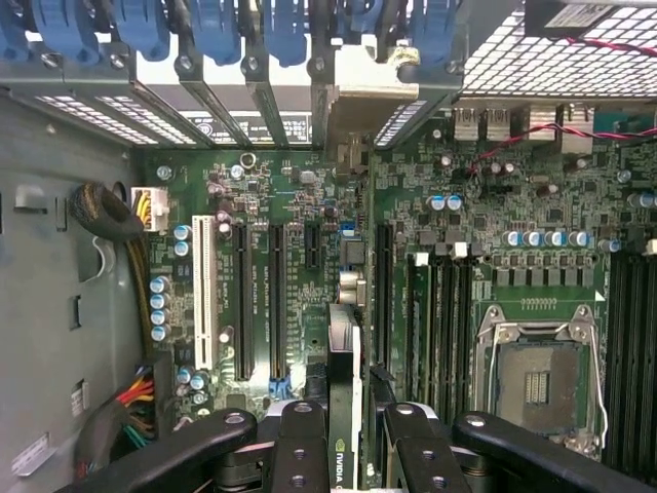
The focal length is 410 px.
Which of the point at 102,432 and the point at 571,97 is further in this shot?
the point at 571,97

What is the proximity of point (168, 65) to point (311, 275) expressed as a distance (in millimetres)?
140

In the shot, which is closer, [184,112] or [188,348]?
[184,112]

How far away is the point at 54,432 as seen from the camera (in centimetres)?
16.1

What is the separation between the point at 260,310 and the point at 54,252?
10.8 centimetres

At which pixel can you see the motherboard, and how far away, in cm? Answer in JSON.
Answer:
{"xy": [307, 204], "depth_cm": 23.4}

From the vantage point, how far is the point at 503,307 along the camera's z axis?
0.24m

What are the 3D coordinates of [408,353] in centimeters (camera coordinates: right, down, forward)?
(4.8, 6.1, 24.0)

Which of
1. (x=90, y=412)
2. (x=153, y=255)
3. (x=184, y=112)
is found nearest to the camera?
(x=184, y=112)

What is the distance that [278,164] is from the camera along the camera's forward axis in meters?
0.23

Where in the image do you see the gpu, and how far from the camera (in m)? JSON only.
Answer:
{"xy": [345, 380], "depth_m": 0.128}

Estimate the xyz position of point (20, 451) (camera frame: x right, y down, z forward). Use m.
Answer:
(-0.110, 0.071, 0.142)

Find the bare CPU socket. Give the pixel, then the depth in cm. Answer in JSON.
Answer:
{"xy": [534, 374], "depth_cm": 24.4}

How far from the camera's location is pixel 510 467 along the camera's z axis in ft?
0.29

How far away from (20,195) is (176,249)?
0.09m

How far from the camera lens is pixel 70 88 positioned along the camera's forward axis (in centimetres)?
12.7

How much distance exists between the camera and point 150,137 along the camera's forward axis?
0.657 feet

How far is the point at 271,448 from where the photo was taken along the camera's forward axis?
94 millimetres

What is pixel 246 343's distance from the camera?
0.773ft

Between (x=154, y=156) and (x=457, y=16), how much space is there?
0.581 ft
